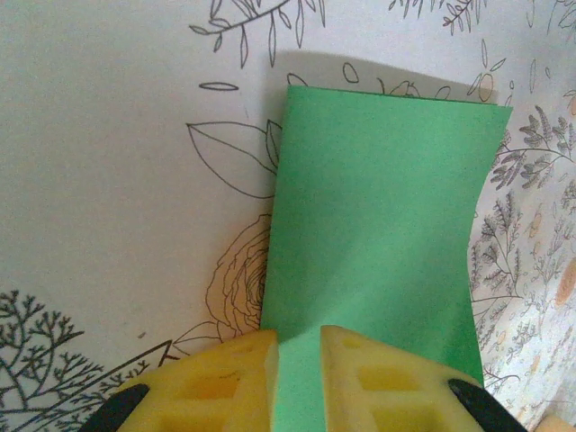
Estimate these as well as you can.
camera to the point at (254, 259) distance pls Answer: ~0.083 meters
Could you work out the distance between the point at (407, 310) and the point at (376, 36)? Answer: ~0.089 meters
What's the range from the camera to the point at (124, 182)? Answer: ~0.062 meters
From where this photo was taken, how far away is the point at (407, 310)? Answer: ~0.125 meters
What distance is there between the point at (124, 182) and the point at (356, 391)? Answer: ~0.055 meters
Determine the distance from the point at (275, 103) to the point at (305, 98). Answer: ~0.007 meters
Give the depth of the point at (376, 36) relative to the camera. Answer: ~0.086 meters
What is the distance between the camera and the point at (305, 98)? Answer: ~0.076 meters
